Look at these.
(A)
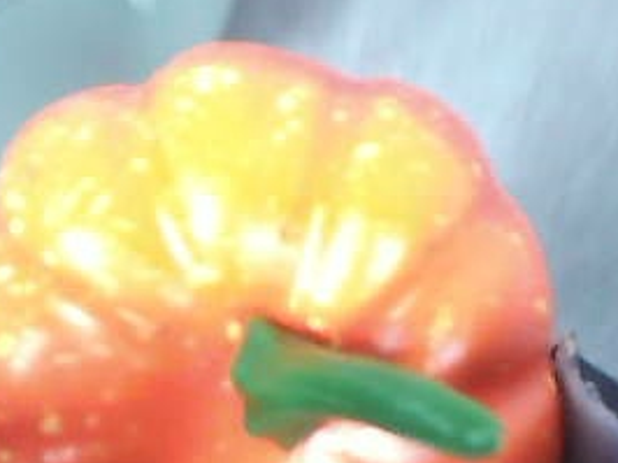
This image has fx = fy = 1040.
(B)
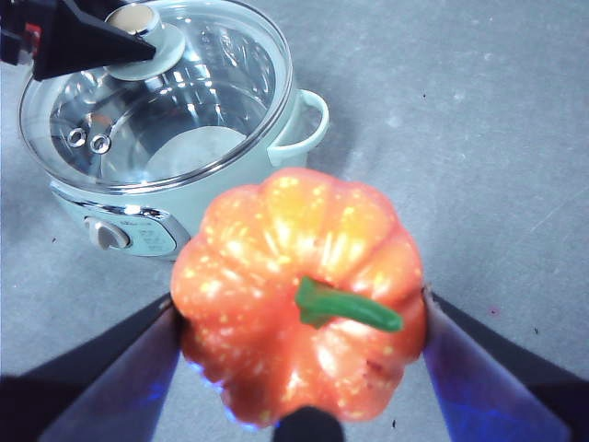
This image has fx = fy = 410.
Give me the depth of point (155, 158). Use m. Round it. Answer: about 0.46 meters
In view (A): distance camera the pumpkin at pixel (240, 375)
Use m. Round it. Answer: about 0.10 meters
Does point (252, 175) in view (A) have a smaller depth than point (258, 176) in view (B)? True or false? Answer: true
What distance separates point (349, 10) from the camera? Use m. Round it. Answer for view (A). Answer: about 0.40 meters
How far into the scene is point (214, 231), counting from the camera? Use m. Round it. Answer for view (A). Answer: about 0.10 meters
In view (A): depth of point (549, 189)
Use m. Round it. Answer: about 0.37 meters
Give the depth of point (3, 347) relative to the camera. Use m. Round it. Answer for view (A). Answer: about 0.10 meters
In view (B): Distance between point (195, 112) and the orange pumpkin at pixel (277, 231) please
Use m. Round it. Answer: about 0.41 meters
